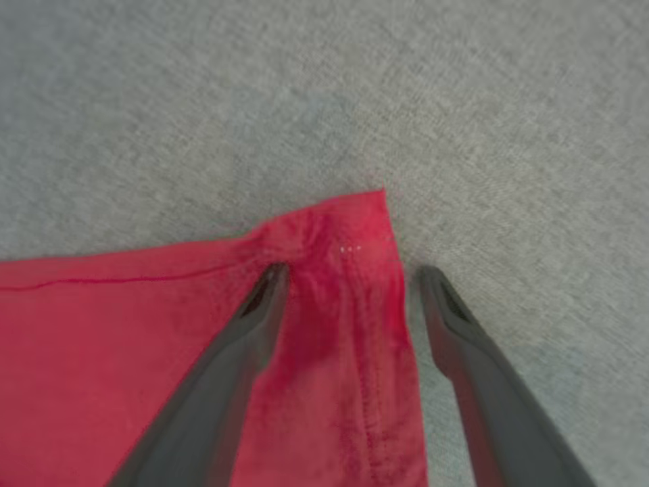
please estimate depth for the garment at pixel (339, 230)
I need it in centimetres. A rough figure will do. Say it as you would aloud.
nine centimetres
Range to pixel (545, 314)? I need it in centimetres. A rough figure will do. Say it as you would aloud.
ten centimetres
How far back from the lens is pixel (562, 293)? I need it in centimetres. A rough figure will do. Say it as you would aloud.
ten centimetres
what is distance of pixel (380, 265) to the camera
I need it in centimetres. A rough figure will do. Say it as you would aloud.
nine centimetres
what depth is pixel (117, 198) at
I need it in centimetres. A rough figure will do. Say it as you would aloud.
nine centimetres
